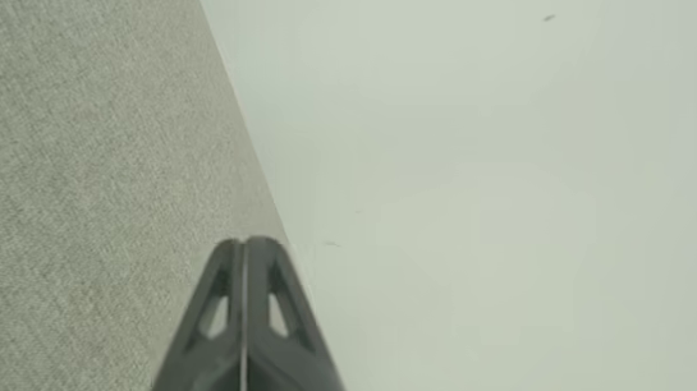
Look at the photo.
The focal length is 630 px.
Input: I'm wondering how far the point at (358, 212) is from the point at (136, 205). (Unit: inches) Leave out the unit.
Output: 16.8
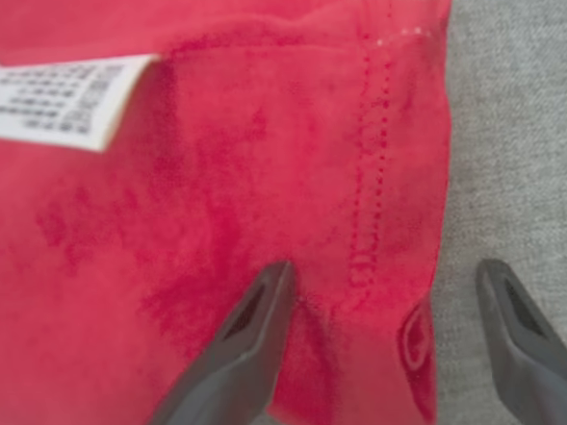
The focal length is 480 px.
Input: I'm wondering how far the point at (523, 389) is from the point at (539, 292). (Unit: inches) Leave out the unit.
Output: 1.0
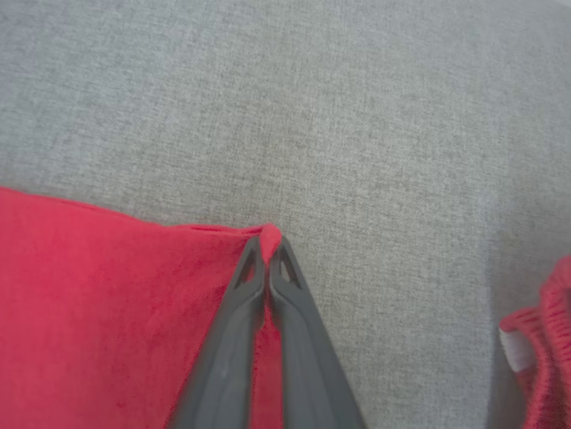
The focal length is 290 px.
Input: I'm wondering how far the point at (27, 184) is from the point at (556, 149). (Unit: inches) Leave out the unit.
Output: 9.3
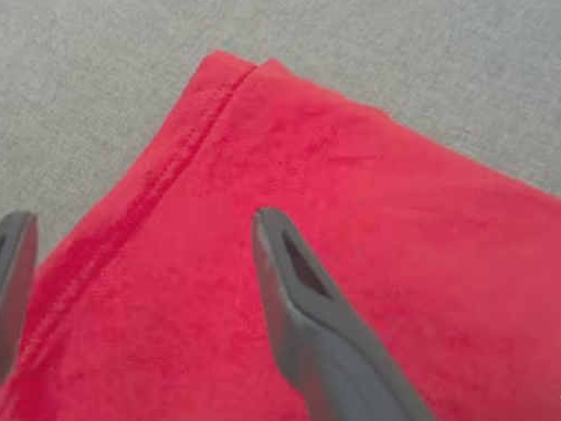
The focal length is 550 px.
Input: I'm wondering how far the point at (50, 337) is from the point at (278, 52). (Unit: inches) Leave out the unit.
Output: 6.7
